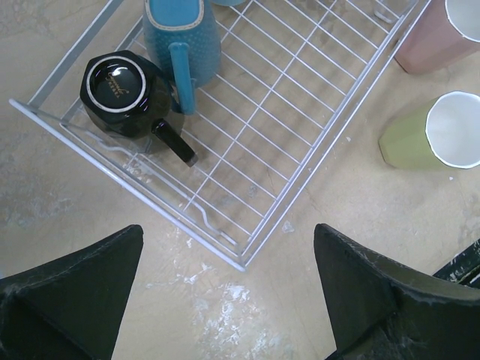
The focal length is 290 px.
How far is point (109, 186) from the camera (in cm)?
38.4
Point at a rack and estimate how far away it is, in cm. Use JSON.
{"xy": [304, 61], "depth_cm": 40.9}
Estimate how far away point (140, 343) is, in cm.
38.1
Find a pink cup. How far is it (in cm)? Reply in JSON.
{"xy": [444, 37], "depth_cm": 32.6}
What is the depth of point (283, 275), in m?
0.399
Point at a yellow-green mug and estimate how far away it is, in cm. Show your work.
Position in the image: (440, 121)
Endpoints: (429, 101), (429, 168)
Size in pixels = 168 − 101 = 67 px
Actual size ≈ 7.3 cm
Depth = focal length × actual size / size in pixels = 290 × 7.3 / 67 = 31.6 cm
